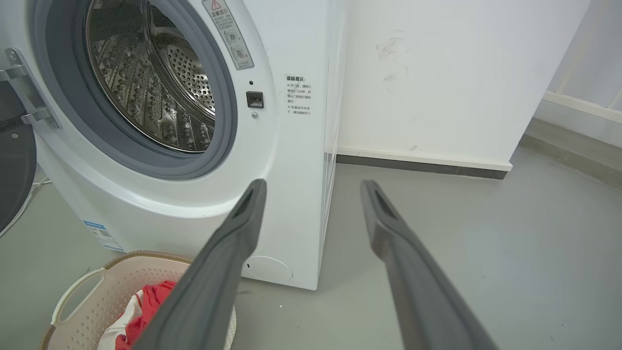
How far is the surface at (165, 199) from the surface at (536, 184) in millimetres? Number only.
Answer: 1275
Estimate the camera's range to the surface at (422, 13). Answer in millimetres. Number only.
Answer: 688
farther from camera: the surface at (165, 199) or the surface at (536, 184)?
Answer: surface at (536, 184)
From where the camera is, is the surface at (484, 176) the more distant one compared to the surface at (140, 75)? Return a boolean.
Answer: true
